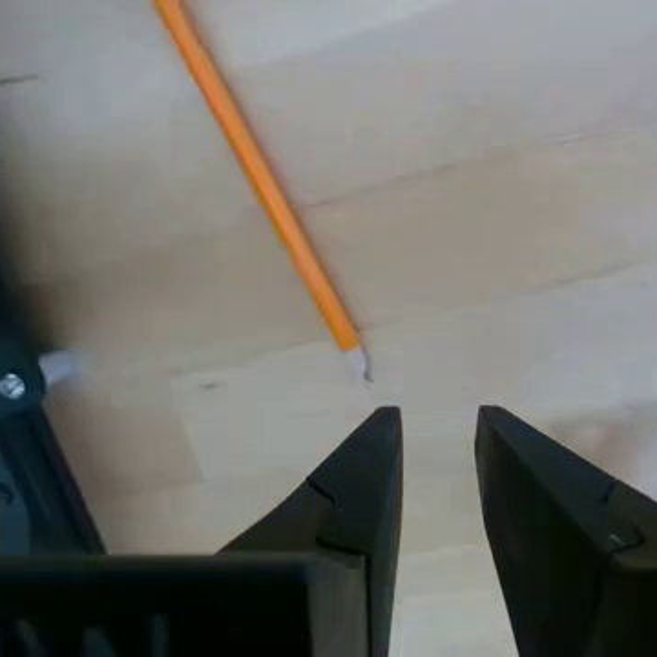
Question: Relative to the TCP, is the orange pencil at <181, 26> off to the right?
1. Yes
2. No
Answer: 2

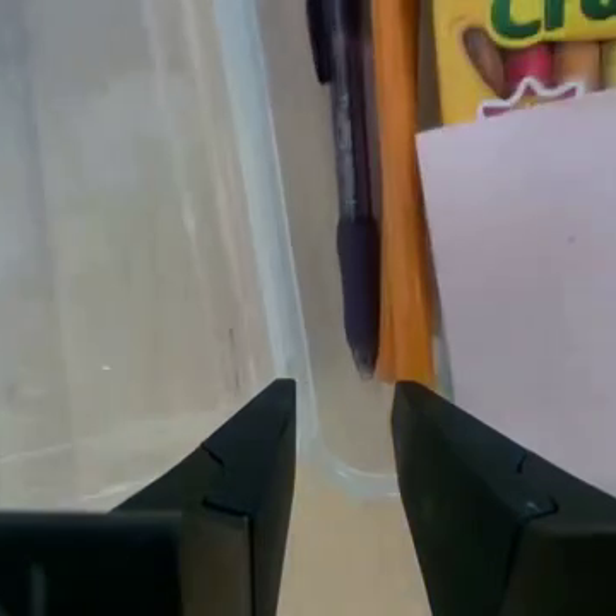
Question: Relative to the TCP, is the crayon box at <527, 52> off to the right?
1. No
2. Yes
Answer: 2

